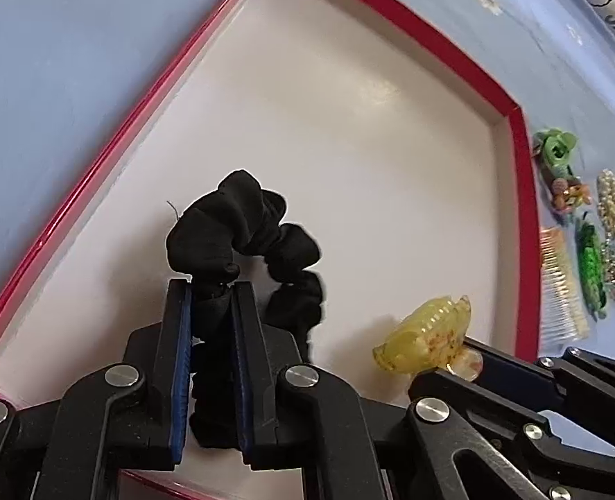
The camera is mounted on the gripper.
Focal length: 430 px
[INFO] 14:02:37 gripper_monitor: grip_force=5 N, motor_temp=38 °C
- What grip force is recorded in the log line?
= The recorded grip force is 5 N.
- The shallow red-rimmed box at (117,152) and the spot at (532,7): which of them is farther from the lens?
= spot at (532,7)
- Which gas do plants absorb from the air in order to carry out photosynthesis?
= Plants absorb carbon dioxide from the air for photosynthesis.
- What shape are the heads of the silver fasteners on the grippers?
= The heads of the silver fasteners are round.
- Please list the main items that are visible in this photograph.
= The visible items include a black scrunchie, a translucent yellow object, a white tray with a red rim, a comb, some green hair accessories and black grippers.
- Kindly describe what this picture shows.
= A black gripper is positioned around a black scrunchie in a shallow white tray with a red rim, while a second gripper is near a translucent yellow object and several small accessories lie outside the tray on a blue surface.
